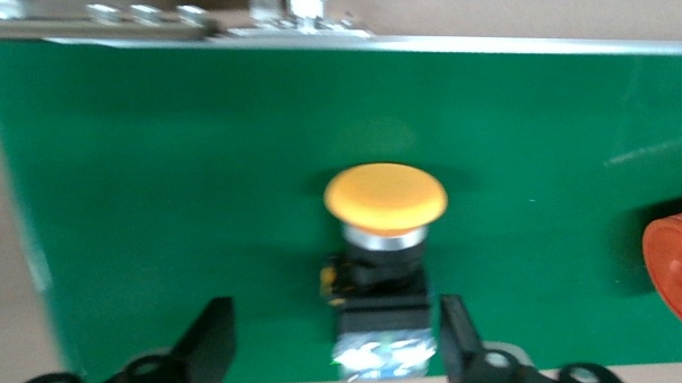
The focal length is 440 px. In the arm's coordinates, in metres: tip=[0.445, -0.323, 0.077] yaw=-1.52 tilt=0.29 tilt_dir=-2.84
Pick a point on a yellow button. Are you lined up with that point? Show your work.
Yellow button: pixel (385, 209)
Where the gripper would land: (338, 312)
Error right in the image ≈ 0.018 m
Error up in the image ≈ 0.044 m
Image right, in the arm's axes = (cos(yaw), sin(yaw)) = (cos(-1.52), sin(-1.52)) = (0.051, -0.999)
Image up, in the arm's axes = (-sin(yaw), cos(yaw)) = (0.999, 0.051)
Move = error right × image right + error up × image up = 0.018 × (0.051, -0.999) + 0.044 × (0.999, 0.051) = (0.045, -0.016) m
Target = tip + move = (0.445, -0.323) + (0.045, -0.016) = (0.490, -0.339) m
Length of the move = √(0.045² + (-0.016)²) = 0.048 m
Lined up (within 0.02 m)? 0.048 ≥ 0.02, so no
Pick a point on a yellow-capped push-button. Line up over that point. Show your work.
Yellow-capped push-button: pixel (382, 260)
Where the gripper would land: (338, 312)
Error right in the image ≈ 0.017 m
Error up in the image ≈ 0.022 m
Image right, in the arm's axes = (cos(yaw), sin(yaw)) = (cos(-1.52), sin(-1.52)) = (0.051, -0.999)
Image up, in the arm's axes = (-sin(yaw), cos(yaw)) = (0.999, 0.051)
Move = error right × image right + error up × image up = 0.017 × (0.051, -0.999) + 0.022 × (0.999, 0.051) = (0.023, -0.016) m
Target = tip + move = (0.445, -0.323) + (0.023, -0.016) = (0.468, -0.339) m
Length of the move = √(0.023² + (-0.016)²) = 0.028 m
Lined up to begin with (within 0.02 m)? 0.028 ≥ 0.02, so no
